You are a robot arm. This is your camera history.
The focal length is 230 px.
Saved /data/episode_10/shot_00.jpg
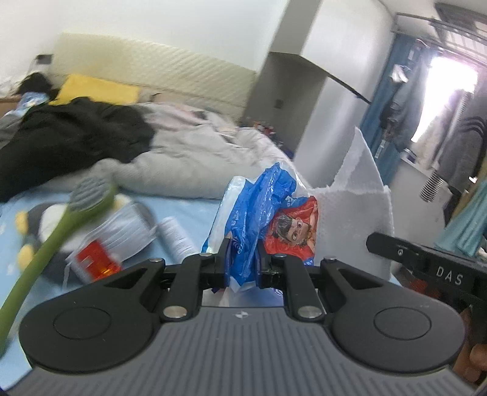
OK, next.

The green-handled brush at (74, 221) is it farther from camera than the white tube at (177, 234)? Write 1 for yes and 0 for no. 0
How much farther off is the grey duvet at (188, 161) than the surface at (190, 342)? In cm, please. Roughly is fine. 70 centimeters.
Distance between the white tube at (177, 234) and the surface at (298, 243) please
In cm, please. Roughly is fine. 38 centimeters.
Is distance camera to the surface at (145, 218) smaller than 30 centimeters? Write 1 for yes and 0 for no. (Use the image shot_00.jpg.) 0
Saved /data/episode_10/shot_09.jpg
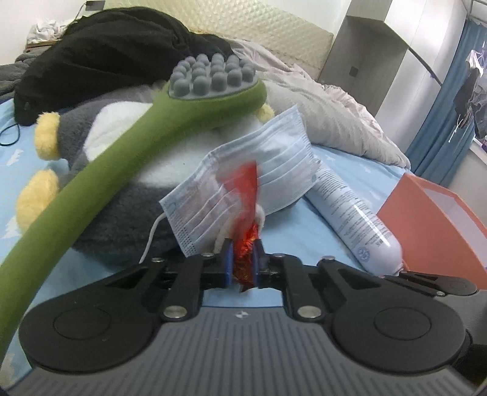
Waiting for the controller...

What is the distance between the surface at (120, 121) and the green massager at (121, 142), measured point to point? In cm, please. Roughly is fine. 5 centimeters.
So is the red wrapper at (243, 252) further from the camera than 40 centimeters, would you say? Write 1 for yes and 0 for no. 0
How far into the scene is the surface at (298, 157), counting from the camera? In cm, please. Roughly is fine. 23 centimeters.
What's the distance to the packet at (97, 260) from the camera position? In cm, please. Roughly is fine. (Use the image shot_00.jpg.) 34 centimeters.
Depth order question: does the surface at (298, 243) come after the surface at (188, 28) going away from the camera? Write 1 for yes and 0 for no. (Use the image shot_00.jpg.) 0
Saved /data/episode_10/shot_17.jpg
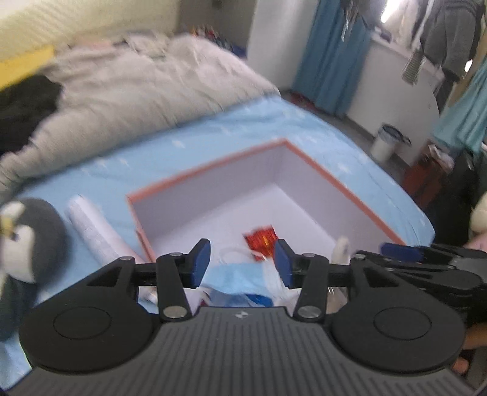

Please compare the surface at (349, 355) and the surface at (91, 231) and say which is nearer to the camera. The surface at (349, 355).
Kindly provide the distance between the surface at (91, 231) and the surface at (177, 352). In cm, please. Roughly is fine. 34 centimeters.
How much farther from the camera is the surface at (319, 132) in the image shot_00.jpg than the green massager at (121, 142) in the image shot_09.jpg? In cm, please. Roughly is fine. 192 centimeters.
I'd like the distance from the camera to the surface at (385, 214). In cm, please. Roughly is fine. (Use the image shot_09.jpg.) 31 centimeters.
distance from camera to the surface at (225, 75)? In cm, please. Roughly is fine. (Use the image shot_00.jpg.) 186 centimeters.
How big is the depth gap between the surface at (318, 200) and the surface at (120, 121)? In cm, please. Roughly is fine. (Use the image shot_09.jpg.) 15 centimeters.
